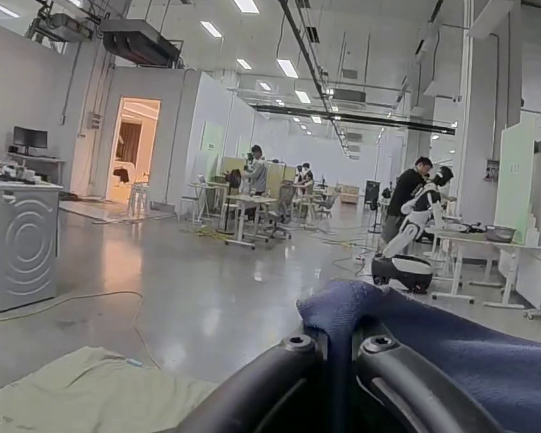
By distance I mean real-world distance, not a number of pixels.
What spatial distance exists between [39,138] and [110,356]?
6.647 metres

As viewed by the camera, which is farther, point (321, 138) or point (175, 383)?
point (321, 138)

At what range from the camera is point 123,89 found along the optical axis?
7045mm

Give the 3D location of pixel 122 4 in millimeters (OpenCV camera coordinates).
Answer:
(-3165, -4053, 6269)

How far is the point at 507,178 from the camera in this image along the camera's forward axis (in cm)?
382.2

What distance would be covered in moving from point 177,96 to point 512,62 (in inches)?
250.81

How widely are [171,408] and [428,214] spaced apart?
3.668 m

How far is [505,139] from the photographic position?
3930 millimetres

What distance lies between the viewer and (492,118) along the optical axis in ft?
16.676

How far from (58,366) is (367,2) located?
7573mm

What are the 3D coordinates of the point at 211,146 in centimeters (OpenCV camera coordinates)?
(-123.3, -140.2, 742.6)

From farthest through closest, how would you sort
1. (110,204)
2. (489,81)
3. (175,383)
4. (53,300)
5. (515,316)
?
(110,204), (489,81), (515,316), (53,300), (175,383)

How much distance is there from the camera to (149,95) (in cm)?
705.5

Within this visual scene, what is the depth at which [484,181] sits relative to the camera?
508.0 cm

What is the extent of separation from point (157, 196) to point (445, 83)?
611.6 cm

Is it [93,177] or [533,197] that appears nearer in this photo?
[533,197]

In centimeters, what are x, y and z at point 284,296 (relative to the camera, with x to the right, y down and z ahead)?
(12.1, 78.5, 358.4)

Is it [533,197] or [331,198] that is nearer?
[533,197]

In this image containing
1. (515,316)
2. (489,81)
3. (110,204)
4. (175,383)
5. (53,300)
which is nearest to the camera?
(175,383)

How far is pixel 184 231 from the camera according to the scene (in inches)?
236.52

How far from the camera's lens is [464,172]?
5162mm

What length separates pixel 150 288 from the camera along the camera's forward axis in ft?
10.764

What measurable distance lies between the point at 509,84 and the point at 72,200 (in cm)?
826.8
